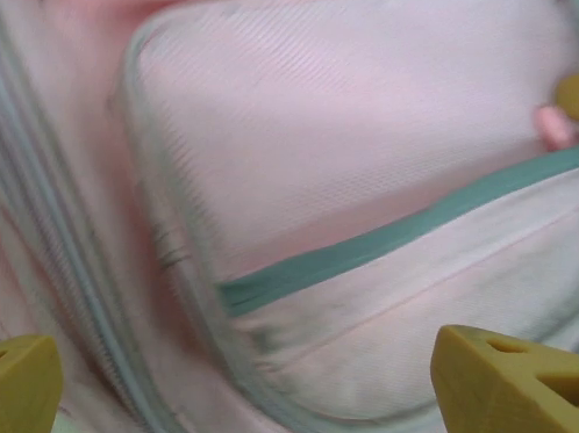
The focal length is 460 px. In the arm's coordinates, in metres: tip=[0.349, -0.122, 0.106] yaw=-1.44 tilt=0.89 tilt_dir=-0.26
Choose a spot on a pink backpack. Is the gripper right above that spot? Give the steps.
Pink backpack: pixel (226, 168)
Where the gripper would land: (209, 354)
Offset right in the image ≈ 0.004 m
Offset up in the image ≈ 0.050 m
Image right, in the arm's axes = (cos(yaw), sin(yaw)) = (cos(-1.44), sin(-1.44)) = (0.130, -0.991)
Image up, in the arm's axes = (-sin(yaw), cos(yaw)) = (0.991, 0.130)
Move = offset right × image right + offset up × image up = 0.004 × (0.130, -0.991) + 0.050 × (0.991, 0.130) = (0.050, 0.003) m
Target = tip + move = (0.349, -0.122) + (0.050, 0.003) = (0.399, -0.119) m
Length of the move = √(0.050² + 0.003²) = 0.050 m
Lined up (within 0.02 m)? 0.050 ≥ 0.02, so no
